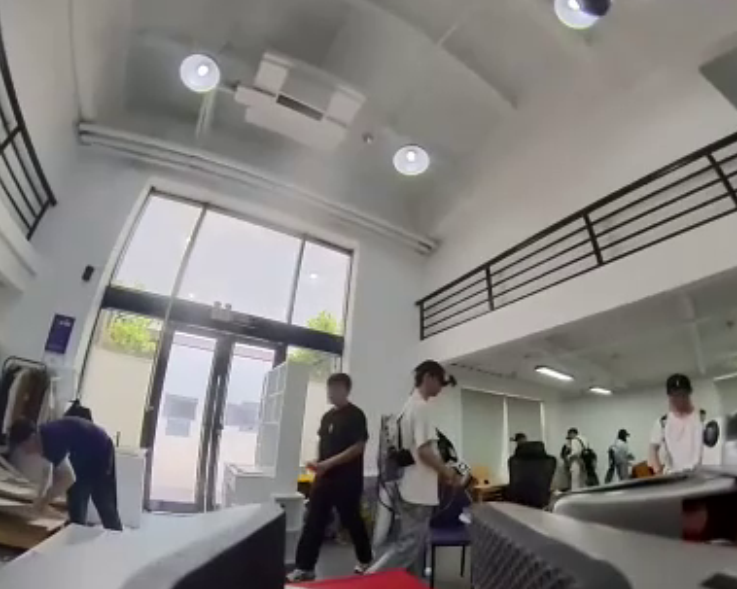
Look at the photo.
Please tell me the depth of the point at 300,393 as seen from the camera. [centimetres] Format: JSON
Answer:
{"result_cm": 267.3}
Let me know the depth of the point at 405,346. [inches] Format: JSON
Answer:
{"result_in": 176.8}
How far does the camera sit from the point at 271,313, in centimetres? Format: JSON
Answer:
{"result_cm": 390.4}
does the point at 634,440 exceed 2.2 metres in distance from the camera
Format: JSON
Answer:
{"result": true}
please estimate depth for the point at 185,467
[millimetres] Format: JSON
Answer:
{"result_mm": 2613}
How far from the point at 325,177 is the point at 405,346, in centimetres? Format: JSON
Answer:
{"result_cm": 292.4}
